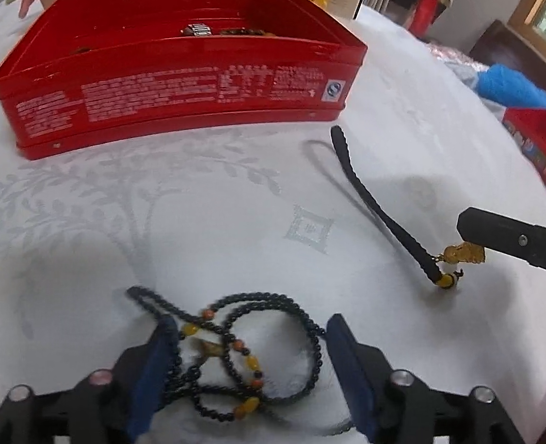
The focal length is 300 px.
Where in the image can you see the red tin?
[173, 93]

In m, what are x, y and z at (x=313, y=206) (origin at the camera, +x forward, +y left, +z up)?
(0.175, -0.024, 0.009)

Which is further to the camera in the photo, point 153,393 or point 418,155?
point 418,155

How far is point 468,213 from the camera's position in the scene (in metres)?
0.138

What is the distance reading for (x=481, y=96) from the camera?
2.081ft

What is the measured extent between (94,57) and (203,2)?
0.821ft

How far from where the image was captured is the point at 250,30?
285 millimetres

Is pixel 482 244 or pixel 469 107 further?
pixel 469 107

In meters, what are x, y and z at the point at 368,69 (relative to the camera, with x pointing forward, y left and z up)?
(0.311, -0.116, 0.183)

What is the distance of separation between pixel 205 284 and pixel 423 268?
122 mm

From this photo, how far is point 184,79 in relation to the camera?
157 millimetres

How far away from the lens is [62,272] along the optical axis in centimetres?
12.1

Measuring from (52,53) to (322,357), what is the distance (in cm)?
34.3

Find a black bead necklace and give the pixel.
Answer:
(245,356)

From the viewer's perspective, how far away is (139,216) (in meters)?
0.148

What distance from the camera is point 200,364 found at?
11.6 centimetres

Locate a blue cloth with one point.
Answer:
[513,90]

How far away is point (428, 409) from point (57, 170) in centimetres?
21.7

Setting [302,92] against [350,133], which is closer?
[302,92]

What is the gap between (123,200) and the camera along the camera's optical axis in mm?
151
